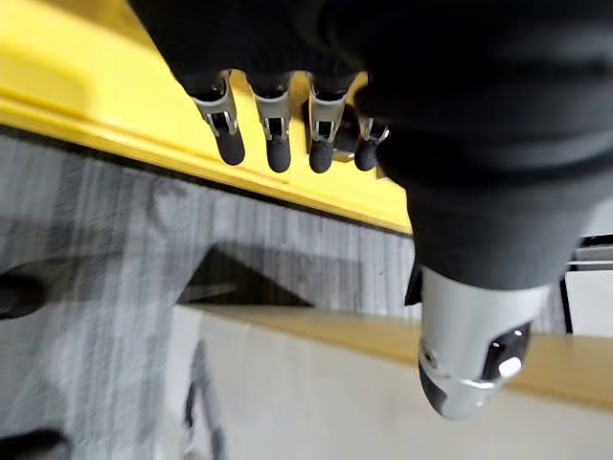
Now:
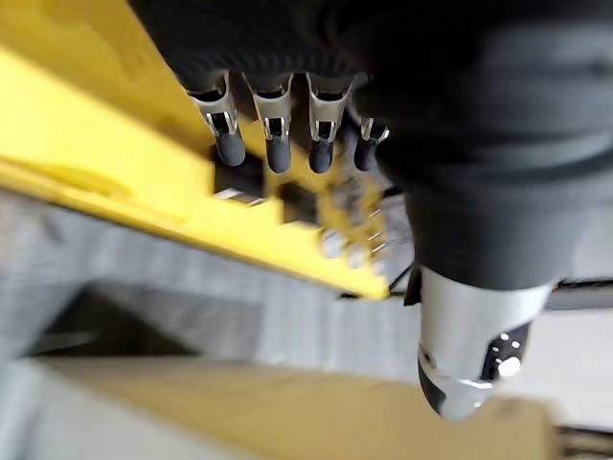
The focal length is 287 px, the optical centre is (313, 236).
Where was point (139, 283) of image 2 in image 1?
[253, 242]
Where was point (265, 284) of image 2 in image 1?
[363, 240]
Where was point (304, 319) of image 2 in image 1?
[404, 275]
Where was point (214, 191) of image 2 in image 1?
hidden
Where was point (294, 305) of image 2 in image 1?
[393, 261]
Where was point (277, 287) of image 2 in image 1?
[375, 243]
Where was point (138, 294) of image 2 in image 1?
[254, 253]
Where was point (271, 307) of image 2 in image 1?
[371, 263]
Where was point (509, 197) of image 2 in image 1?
on the gripper
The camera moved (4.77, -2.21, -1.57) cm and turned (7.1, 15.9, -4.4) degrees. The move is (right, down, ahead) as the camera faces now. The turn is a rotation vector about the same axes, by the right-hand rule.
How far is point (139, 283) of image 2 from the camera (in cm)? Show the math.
Same point in image 1: (253, 242)
Lens distortion: small
Without the rotation = (253, 242) rotated by (-7.1, -15.9, 4.4) degrees = (159, 272)
Shift in x = 159 - 139 = 20 px
Pixels from centre = 159 - 313 = -154 px
Depth = (focal length * move right - pixels from centre * move ahead) / shift = (287 * 4.77 - (-154) * (-1.57)) / 20 = (1368.99 - 241.78) / 20 = 1127.21 / 20 = 56.4 cm
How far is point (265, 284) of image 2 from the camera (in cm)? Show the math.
Same point in image 1: (363, 240)
Lens distortion: small
Without the rotation = (363, 240) rotated by (-7.1, -15.9, 4.4) degrees = (281, 277)
Shift in x = 281 - 265 = 16 px
Pixels from centre = 281 - 313 = -32 px
Depth = (focal length * move right - pixels from centre * move ahead) / shift = (287 * 4.77 - (-32) * (-1.57)) / 16 = (1368.99 - 50.24) / 16 = 1318.75 / 16 = 82.4 cm
